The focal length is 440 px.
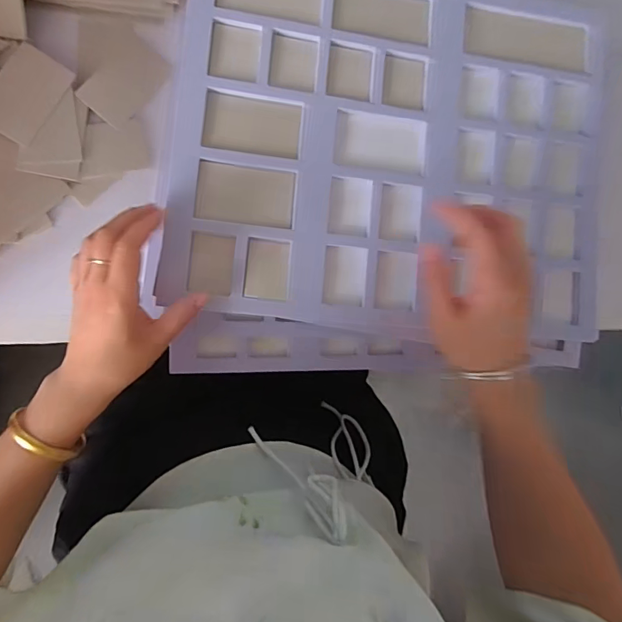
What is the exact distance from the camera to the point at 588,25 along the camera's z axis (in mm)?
462

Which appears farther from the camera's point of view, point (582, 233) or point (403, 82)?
point (582, 233)

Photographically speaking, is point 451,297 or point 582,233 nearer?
point 451,297

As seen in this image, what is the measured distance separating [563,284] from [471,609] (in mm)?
314

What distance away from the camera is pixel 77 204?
1.367 feet

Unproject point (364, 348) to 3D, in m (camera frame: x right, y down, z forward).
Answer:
(0.053, 0.035, 0.462)

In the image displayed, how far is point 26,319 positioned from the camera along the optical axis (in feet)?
1.363

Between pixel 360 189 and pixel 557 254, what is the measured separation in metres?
0.219

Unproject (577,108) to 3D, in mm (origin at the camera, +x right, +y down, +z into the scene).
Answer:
(274, -213, 464)

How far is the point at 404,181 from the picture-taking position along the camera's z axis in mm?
425

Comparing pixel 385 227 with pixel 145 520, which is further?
pixel 385 227

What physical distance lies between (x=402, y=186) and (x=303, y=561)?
318mm

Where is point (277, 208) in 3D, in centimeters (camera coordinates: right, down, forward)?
(-3.2, -9.7, 40.2)

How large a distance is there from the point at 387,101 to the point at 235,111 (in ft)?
0.485

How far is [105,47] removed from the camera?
0.410 meters

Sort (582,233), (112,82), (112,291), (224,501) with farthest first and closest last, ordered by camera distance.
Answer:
1. (582,233)
2. (112,82)
3. (224,501)
4. (112,291)

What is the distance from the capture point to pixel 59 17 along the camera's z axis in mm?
399

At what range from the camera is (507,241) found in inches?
12.61

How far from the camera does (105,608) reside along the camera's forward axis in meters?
0.250

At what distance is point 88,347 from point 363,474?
280mm

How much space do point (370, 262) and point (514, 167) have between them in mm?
181

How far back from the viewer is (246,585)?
0.274 meters

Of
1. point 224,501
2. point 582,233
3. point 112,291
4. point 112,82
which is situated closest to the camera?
point 112,291
